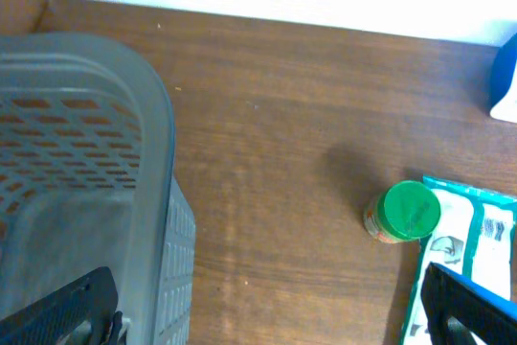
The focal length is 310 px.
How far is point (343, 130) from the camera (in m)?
0.474
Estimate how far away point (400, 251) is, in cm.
42.2
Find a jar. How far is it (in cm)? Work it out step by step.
Pixel: (402, 211)
Opposite edges: (372, 235), (433, 195)
Size in the image = sqrt((433 - 372)**2 + (235 - 195)**2) = 73 px
Actual size ~ 9.1 cm
Depth = focal length * actual size / size in the image = 310 * 9.1 / 73 = 38.6 cm
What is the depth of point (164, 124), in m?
0.167
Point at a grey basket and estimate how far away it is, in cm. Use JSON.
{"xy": [77, 207], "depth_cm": 41.4}
